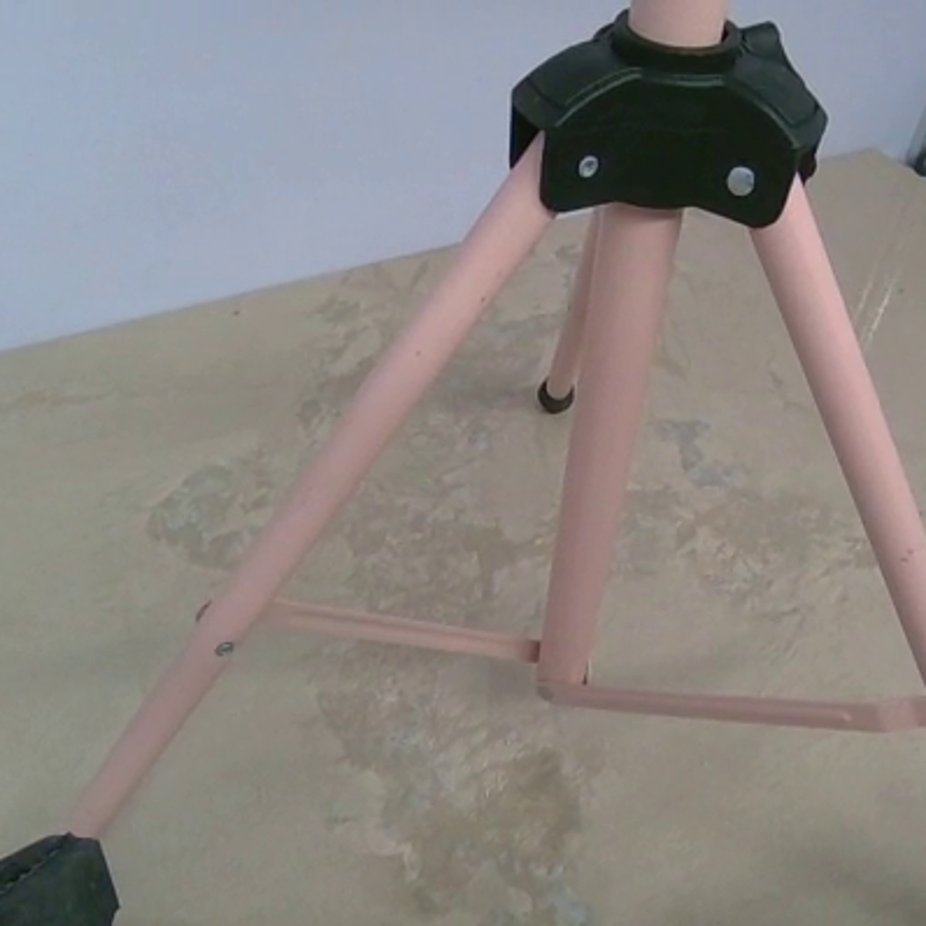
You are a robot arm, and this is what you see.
Query: The joint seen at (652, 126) should sit in the middle of the final image. Adding canvas is not allowed, only trimming: which side, left or right?
Result: left
Query: Would turning the camera right reduce the error in centring the joint?
Result: yes
